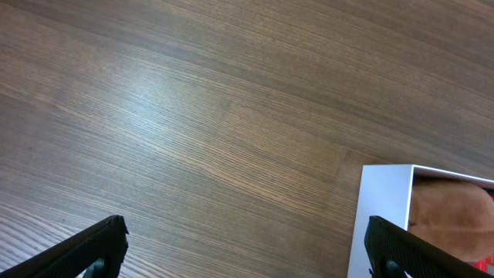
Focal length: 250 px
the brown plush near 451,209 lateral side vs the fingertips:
right
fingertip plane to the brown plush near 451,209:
12.1 cm
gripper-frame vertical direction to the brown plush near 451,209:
down
